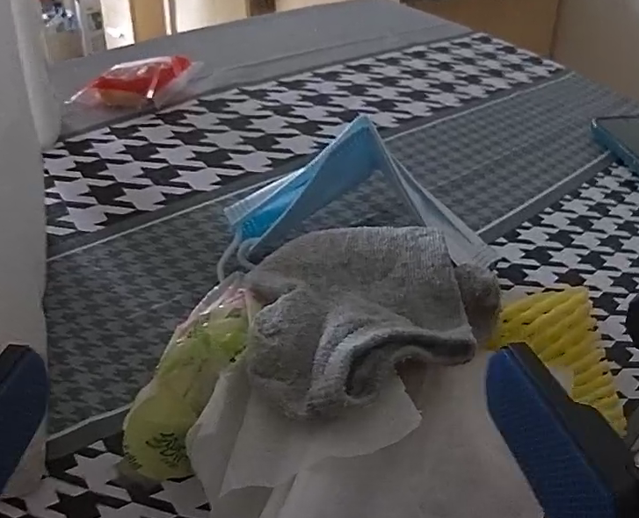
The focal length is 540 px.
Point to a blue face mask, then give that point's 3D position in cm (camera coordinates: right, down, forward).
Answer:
[323, 187], at (0.2, -3.4, 25.6)

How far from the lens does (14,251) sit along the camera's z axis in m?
0.177

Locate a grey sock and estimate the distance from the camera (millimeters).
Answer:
(363, 310), 169 millimeters

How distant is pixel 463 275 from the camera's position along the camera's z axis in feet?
0.622

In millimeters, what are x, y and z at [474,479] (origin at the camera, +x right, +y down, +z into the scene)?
(50, 71, 158)

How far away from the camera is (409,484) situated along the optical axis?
147 millimetres

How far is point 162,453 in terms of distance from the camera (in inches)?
6.33

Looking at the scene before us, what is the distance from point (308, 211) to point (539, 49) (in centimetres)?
105.3

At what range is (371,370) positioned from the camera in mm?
151

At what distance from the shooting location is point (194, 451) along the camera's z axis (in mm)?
141

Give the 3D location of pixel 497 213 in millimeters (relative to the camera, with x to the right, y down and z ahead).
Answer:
(102, -24, 297)

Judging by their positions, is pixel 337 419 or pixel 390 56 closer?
pixel 337 419

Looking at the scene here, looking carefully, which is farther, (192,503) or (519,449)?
(192,503)

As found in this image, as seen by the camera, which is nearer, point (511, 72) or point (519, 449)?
point (519, 449)

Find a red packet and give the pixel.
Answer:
(139, 82)

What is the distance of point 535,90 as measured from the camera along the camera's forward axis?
0.438 meters

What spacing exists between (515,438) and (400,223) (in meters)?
0.198

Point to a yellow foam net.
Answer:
[570,336]

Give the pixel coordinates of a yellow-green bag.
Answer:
[174, 398]

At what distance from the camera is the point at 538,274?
0.261 m

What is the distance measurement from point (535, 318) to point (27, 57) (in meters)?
0.320

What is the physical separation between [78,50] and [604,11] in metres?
2.237
